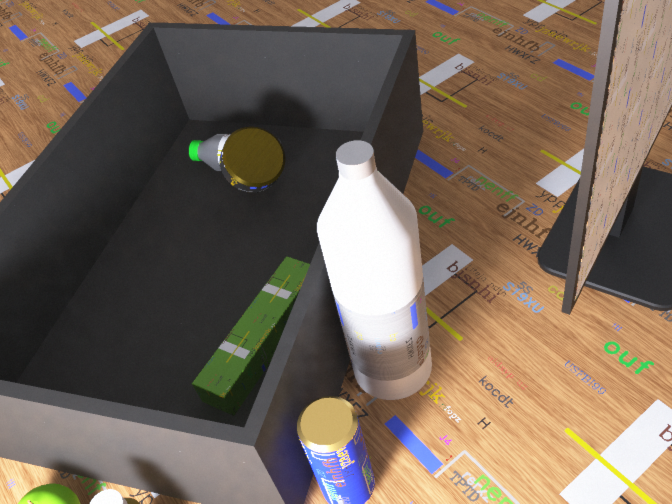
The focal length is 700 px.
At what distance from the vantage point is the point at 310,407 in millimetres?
605

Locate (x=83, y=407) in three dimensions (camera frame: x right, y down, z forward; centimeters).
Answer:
(-21.4, 13.2, 60.0)

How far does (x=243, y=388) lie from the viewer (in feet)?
2.506

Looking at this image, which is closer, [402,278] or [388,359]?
[402,278]

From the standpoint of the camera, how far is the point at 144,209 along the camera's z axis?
3.327 feet

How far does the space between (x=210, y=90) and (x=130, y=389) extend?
49.3cm

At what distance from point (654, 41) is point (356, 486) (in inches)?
18.09

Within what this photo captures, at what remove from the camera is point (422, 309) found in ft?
2.198

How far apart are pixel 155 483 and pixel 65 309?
312 mm

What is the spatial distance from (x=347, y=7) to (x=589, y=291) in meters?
0.773

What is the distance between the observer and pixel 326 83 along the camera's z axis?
3.302 ft

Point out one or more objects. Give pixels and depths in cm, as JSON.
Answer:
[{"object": "box", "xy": [251, 341], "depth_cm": 77.7}, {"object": "can", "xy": [336, 450], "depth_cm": 58.0}, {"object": "bottle", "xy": [376, 276], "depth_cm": 59.3}]

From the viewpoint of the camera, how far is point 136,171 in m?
1.023

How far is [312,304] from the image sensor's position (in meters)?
0.645

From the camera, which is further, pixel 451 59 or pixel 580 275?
pixel 451 59

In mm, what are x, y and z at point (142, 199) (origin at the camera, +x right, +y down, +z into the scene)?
(-282, -77, 1029)

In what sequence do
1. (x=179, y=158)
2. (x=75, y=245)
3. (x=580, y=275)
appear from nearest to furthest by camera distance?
(x=580, y=275), (x=75, y=245), (x=179, y=158)

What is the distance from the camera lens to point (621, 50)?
0.445 m
